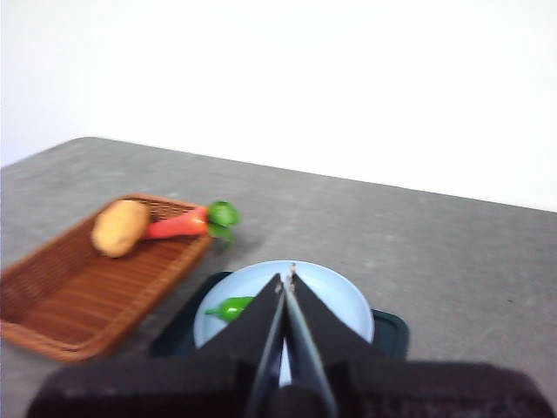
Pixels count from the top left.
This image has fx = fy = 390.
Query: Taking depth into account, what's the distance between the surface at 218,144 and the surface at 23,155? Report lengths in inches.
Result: 25.9
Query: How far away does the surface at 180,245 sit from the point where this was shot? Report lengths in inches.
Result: 23.2
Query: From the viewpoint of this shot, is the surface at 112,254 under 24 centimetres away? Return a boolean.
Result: false
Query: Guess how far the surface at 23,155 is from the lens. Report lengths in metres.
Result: 1.148
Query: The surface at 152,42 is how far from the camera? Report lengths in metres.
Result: 0.833
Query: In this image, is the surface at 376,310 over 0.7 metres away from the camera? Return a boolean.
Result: false
